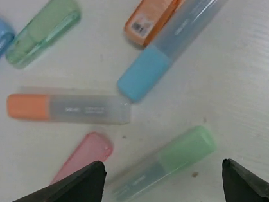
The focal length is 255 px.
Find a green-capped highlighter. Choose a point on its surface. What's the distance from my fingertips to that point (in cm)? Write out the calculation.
Where the fingertips would meet: at (163, 166), depth: about 14.9 cm
Green-capped highlighter: at (160, 163), depth: about 21.5 cm
Forward = object depth - fingertip depth = 21.5 - 14.9 = 6.6 cm
Right of the fingertips: about -0.4 cm
Down from the fingertips: about 0.7 cm
Distance = sqrt(forward^2 + right^2 + down^2) = sqrt(6.6^2 + (-0.4)^2 + 0.7^2) = 6.6 cm
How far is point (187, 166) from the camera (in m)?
0.21
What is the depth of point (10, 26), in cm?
23.7
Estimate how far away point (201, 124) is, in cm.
20.7
